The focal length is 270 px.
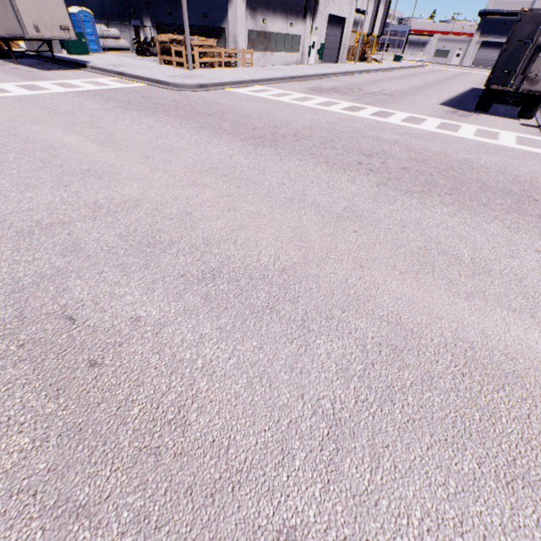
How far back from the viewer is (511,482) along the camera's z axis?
2.00 m

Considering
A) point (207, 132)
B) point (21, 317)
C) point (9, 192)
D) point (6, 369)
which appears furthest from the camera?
point (207, 132)

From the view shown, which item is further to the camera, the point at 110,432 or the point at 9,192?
the point at 9,192

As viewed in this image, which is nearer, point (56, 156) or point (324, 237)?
point (324, 237)

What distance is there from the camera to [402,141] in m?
9.07

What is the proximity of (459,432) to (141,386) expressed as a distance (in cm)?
271

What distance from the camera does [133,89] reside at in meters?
13.0

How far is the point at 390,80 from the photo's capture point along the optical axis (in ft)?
82.1

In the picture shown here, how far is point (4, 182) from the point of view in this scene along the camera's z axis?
5.02 m

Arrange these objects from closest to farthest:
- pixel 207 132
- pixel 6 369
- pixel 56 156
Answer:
pixel 6 369, pixel 56 156, pixel 207 132

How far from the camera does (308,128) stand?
9.60 m

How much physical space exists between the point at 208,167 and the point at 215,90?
1087 cm

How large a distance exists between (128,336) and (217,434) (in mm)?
1336

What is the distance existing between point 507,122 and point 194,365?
58.2ft

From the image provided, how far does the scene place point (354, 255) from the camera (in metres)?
4.01

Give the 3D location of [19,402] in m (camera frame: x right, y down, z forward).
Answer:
(-2.03, 1.07, 2.19)

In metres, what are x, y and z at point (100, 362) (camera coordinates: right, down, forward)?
(-1.57, 0.85, 2.50)

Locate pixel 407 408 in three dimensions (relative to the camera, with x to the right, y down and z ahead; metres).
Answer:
(1.20, 1.21, 2.36)

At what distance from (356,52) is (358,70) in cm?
1629

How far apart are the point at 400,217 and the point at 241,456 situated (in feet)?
15.2

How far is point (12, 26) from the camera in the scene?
46.8 ft

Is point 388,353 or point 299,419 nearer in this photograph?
point 299,419

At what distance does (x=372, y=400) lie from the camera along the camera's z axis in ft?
7.86
